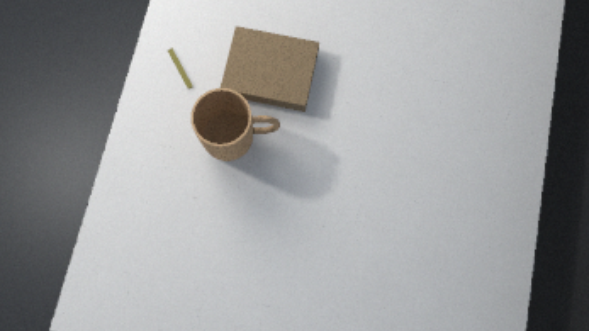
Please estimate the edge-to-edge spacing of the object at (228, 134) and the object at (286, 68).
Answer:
2.1 centimeters.
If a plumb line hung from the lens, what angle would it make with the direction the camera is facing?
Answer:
12°.
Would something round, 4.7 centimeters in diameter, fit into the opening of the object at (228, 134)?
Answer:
Yes.
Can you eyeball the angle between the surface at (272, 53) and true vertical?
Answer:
90°.
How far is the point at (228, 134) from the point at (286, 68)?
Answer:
13.2 centimeters.
